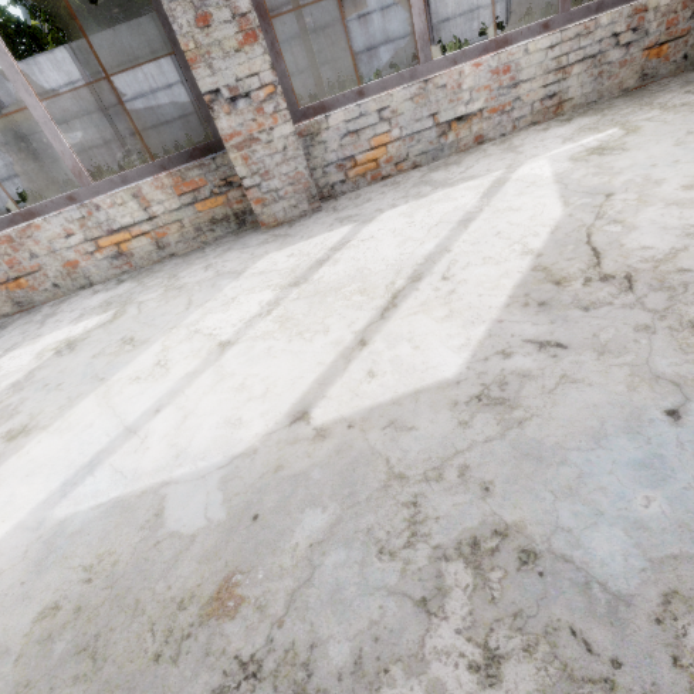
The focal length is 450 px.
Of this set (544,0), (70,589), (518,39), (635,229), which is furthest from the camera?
(544,0)

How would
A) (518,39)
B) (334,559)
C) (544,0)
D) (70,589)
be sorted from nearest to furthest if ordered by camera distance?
1. (334,559)
2. (70,589)
3. (518,39)
4. (544,0)

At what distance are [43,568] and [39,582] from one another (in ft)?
0.22

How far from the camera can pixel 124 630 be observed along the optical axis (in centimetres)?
161

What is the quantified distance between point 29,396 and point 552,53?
16.8ft

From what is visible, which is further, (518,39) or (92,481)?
(518,39)

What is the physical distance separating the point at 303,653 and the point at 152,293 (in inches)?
132

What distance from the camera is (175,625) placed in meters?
1.56

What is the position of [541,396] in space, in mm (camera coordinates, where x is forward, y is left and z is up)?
(1860, -819, -212)

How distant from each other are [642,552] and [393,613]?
2.53 ft

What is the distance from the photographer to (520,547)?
55.4 inches

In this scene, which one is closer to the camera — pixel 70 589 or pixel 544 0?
pixel 70 589

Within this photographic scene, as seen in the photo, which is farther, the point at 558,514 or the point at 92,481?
the point at 92,481

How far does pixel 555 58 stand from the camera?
419 cm

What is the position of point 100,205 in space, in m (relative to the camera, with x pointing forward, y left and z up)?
(4.21, 2.18, 1.24)

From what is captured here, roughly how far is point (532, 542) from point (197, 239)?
13.4 ft

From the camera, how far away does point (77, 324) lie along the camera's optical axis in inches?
156

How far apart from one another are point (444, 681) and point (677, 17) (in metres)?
5.63

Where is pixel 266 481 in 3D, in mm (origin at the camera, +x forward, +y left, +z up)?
(1953, 346, -589)

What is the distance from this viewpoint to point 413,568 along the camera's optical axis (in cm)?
146

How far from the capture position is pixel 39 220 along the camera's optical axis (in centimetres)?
420

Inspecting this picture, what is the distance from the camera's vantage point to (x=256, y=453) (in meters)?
2.11

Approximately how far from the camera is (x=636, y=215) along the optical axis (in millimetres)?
2720
